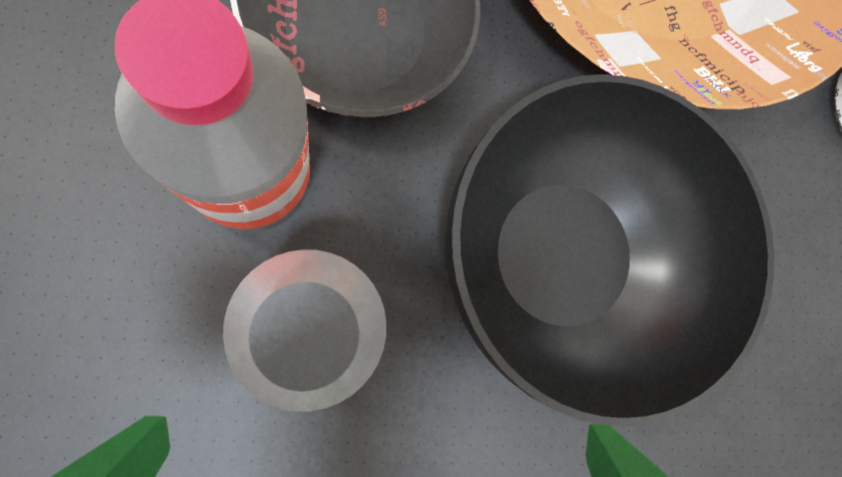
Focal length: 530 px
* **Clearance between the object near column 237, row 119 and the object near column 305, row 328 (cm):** 2.1 centimeters
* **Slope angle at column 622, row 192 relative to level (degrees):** 31°
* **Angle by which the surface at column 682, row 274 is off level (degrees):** 44°
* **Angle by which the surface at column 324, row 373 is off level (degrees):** 0°
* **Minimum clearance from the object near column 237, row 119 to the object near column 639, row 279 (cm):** 6.1 centimeters
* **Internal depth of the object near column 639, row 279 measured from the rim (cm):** 5.4 centimeters
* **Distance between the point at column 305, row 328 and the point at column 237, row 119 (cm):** 6.1 centimeters
